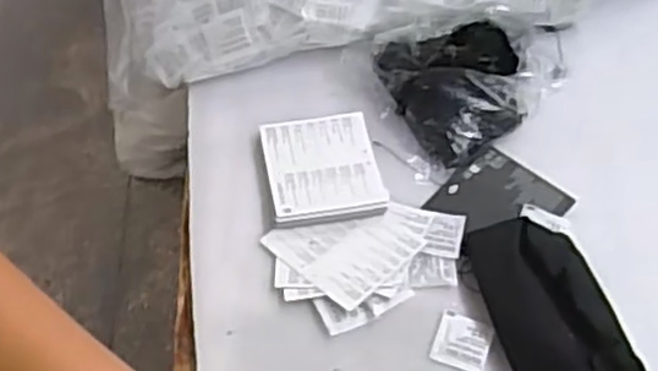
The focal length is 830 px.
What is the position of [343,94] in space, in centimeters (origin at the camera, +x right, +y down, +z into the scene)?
(1.2, -7.9, 74.1)

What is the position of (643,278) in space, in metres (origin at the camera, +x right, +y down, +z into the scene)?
(0.244, 0.073, 0.651)

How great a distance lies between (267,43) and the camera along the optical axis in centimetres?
73.7

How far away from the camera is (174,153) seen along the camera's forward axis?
152.7cm

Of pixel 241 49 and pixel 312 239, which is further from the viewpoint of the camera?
pixel 241 49

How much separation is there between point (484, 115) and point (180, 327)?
12.01 inches

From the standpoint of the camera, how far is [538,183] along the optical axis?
697 mm

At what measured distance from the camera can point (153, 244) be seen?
149.7 cm

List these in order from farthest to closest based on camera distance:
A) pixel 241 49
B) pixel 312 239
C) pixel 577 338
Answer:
1. pixel 241 49
2. pixel 312 239
3. pixel 577 338

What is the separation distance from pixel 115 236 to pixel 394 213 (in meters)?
1.003

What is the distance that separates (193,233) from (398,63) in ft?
0.758

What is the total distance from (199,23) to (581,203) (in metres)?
0.359

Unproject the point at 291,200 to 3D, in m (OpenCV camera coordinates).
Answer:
(-0.030, 0.012, 0.665)

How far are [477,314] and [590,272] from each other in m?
0.089

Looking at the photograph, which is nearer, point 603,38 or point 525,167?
point 525,167

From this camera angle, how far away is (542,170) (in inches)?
27.79

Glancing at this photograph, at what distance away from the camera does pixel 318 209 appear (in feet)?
2.159

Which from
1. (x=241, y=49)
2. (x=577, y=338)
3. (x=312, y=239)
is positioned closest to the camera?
(x=577, y=338)

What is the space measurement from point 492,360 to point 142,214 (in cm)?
106.5

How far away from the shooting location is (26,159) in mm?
1650

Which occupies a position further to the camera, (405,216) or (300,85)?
(300,85)

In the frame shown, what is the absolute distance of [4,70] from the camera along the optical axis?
1829 millimetres

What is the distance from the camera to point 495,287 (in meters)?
0.628
